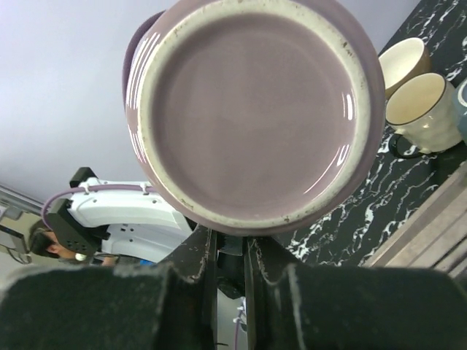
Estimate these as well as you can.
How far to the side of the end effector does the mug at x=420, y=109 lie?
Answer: 25.3 cm right
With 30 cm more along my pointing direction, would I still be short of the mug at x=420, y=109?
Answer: no
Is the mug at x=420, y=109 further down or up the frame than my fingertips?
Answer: up
